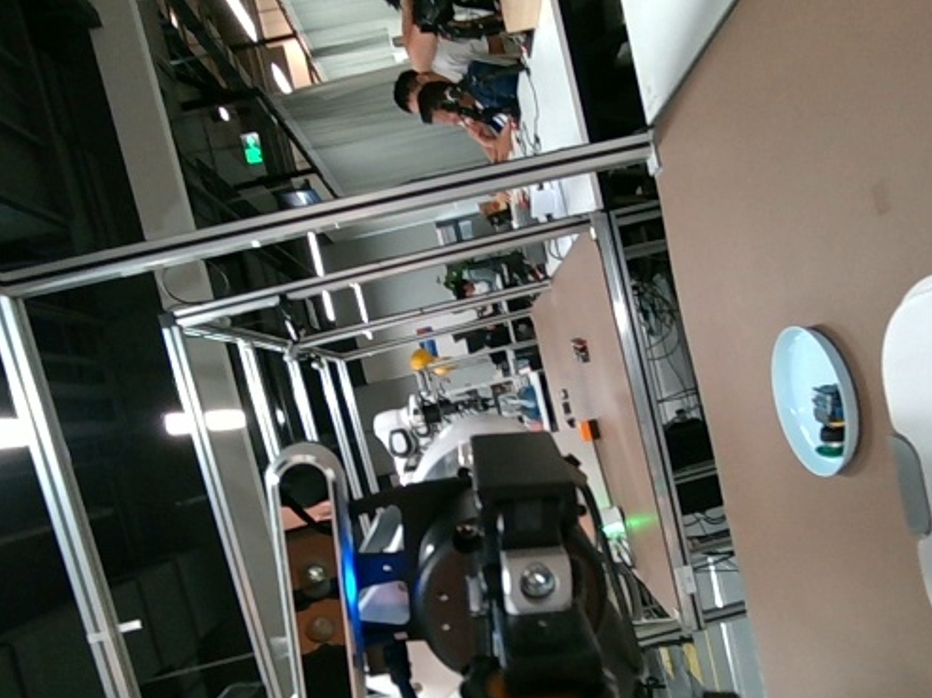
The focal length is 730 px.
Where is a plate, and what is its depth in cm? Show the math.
Pixel: (808, 363)
Opposite edges: (805, 329), (826, 476)
Span in pixels = sqrt((826 - 805)^2 + (476 - 329)^2) = 148 px
Actual span: about 17.6 cm
Depth = focal length * actual span / span in pixels = 730 * 17.6 / 148 = 86.8 cm
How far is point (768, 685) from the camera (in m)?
1.364
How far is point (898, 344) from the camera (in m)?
0.415
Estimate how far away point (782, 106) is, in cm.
80.8
